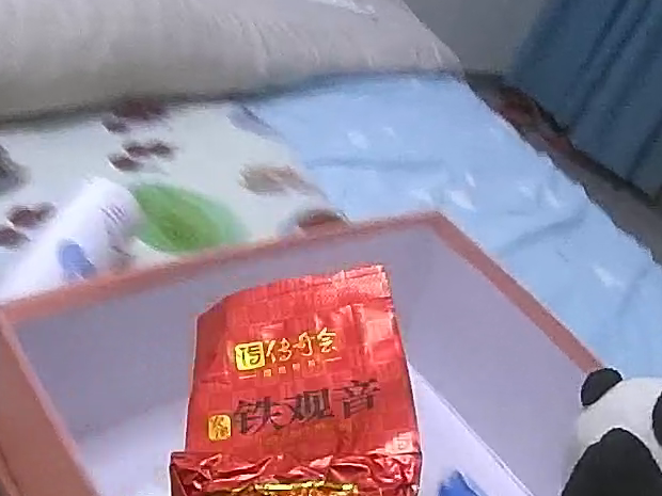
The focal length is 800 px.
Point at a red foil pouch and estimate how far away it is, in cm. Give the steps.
Position in the image: (299, 465)
Endpoints: (183, 451), (420, 457)
Apparent size = sqrt((420 - 183)**2 + (457 - 451)**2) = 237 px
Physical size ~ 5.2 cm
Depth = focal length * physical size / apparent size = 800 * 5.2 / 237 = 17.6 cm
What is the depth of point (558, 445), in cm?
49.1
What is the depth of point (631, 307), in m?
0.75
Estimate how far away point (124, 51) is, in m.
0.68
